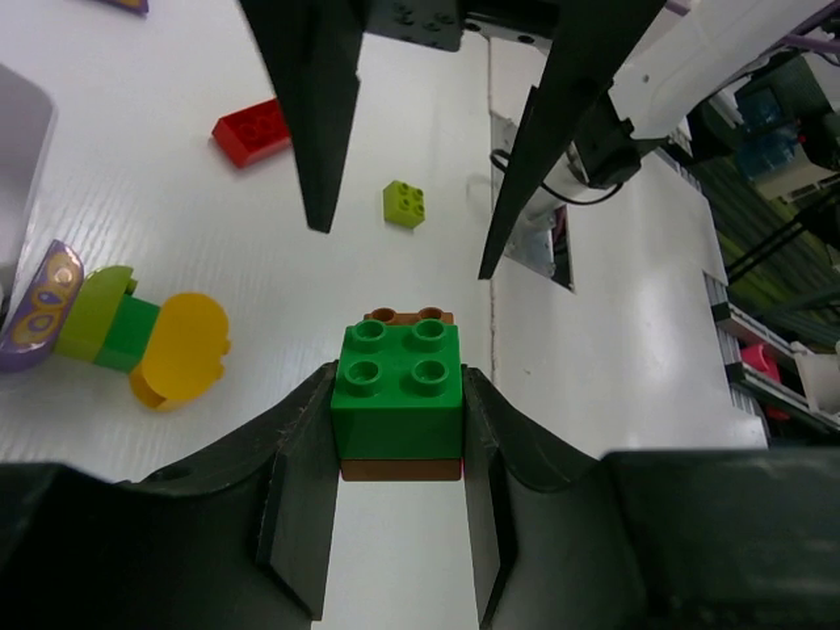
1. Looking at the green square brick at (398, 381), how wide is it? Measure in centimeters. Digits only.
3.1
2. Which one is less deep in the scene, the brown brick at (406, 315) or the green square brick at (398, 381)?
green square brick
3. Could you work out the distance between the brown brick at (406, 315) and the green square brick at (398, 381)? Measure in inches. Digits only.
1.1
